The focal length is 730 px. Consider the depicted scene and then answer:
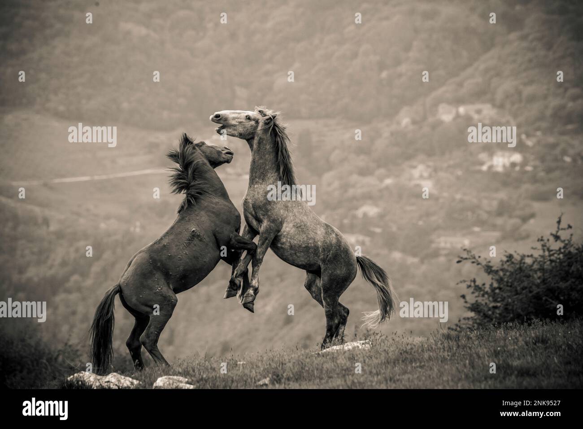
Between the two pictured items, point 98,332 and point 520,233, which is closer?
point 98,332

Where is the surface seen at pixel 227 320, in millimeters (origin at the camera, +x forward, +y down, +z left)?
(67562, 9793, 5968)

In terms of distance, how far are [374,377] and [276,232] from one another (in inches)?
119

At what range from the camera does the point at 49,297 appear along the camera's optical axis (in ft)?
251

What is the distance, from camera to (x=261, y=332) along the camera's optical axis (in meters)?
60.8

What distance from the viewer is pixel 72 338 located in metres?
67.1

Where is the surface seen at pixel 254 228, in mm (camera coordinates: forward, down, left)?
(12508, 243, 643)

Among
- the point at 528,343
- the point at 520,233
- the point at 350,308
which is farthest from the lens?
the point at 520,233

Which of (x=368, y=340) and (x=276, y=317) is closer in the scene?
(x=368, y=340)

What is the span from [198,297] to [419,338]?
57379 millimetres

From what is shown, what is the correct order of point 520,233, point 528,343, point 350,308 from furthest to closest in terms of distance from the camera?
1. point 520,233
2. point 350,308
3. point 528,343

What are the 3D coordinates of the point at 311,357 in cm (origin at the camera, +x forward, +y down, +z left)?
(1207, 237, -34)

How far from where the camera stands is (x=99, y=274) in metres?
75.6

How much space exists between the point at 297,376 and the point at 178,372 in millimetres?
1956

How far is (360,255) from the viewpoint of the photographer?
14109 millimetres

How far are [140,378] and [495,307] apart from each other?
1532 cm

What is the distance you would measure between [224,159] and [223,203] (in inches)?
41.4

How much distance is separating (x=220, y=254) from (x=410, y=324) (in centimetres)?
4371

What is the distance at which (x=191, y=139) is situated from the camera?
12883 millimetres

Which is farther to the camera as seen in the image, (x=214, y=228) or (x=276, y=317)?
(x=276, y=317)

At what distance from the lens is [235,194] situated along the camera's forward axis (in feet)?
251

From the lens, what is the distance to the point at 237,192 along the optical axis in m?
76.4

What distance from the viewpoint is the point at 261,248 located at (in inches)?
475
